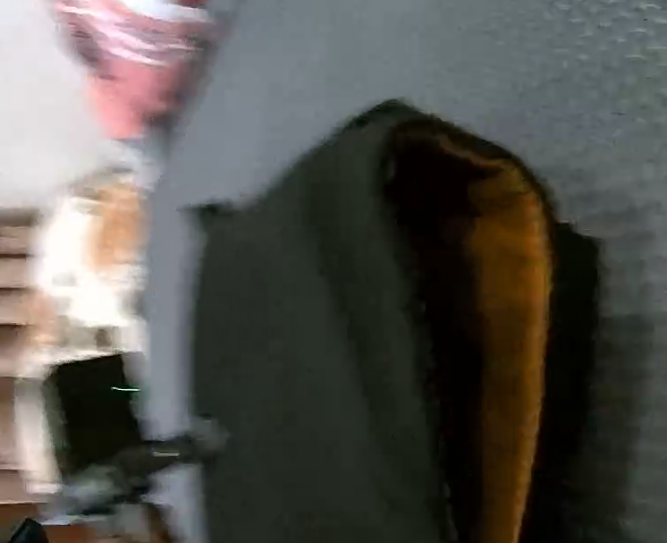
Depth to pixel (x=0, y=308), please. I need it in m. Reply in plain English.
The z-distance from the camera to pixel (x=0, y=308) is 1.148 m.
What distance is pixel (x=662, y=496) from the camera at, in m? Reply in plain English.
Seen from the camera, pixel (x=662, y=496) lies at a depth of 0.094 m.
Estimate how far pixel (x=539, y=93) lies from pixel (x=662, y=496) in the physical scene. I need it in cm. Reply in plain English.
The distance from pixel (x=662, y=496) to pixel (x=539, y=93) is 10.2 cm.
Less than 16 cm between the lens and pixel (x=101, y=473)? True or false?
false
